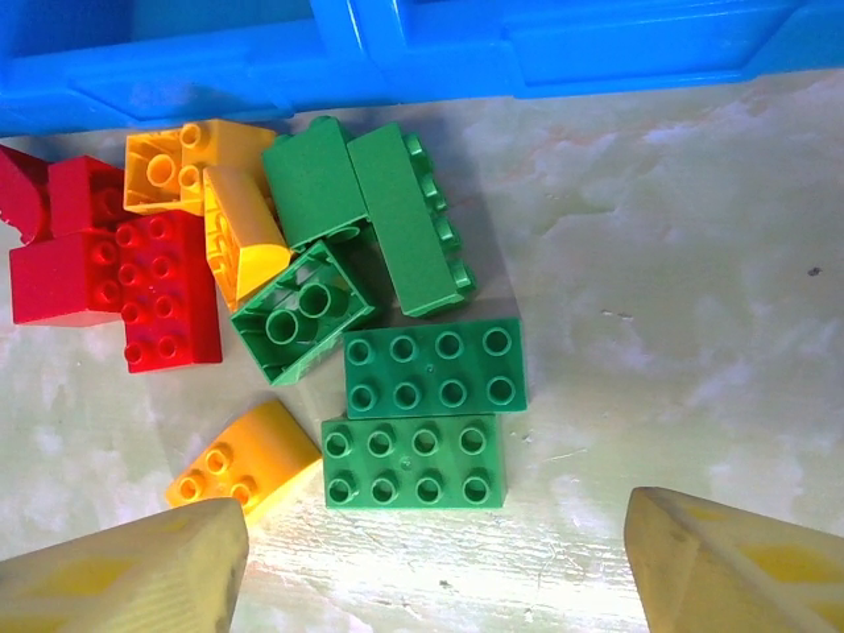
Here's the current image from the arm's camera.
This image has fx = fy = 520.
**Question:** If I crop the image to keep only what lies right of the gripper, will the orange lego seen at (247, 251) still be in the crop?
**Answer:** No

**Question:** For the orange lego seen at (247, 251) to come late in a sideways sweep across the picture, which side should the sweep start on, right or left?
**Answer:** Right

